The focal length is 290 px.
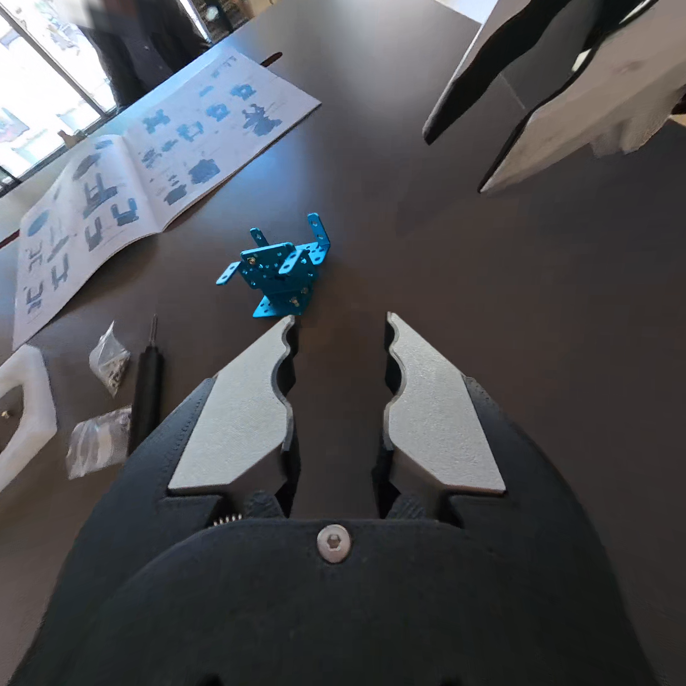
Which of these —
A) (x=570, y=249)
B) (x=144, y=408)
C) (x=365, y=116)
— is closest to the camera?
(x=570, y=249)

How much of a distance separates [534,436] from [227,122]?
432 millimetres

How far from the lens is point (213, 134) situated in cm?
34.2

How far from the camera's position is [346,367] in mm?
173

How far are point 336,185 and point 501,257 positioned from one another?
14.5cm

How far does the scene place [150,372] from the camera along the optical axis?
0.683ft

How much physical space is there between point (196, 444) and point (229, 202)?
0.895ft

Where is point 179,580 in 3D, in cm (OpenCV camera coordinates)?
(-2.6, 3.8, 4.6)

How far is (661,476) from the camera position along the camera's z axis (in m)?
0.111

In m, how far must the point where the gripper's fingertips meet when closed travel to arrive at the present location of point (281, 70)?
0.380

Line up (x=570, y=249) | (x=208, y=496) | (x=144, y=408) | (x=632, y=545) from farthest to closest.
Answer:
(x=144, y=408)
(x=570, y=249)
(x=632, y=545)
(x=208, y=496)

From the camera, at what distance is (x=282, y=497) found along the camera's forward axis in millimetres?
155

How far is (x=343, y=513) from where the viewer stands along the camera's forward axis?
0.143 meters

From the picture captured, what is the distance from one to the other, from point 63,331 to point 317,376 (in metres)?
0.288

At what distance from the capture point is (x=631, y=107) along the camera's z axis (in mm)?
94

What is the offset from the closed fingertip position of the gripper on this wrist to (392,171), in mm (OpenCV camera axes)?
(39, -119, 70)

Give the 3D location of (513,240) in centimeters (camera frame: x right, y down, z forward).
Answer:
(10.0, -6.0, 16.9)

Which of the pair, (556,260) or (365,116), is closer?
(556,260)

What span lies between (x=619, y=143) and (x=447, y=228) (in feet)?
0.270

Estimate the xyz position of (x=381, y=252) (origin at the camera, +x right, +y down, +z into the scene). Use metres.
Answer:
(0.027, -0.062, 0.197)

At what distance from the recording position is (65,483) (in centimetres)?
21.1

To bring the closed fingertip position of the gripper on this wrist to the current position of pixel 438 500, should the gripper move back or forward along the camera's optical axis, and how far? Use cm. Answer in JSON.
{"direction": "back", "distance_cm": 8.9}

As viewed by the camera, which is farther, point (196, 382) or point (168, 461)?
point (196, 382)

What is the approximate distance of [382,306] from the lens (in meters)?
0.181

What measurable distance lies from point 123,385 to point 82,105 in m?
3.808

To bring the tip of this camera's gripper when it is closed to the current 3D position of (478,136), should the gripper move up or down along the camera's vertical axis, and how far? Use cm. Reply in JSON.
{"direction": "up", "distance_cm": 13.5}

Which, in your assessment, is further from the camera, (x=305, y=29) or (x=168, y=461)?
(x=305, y=29)
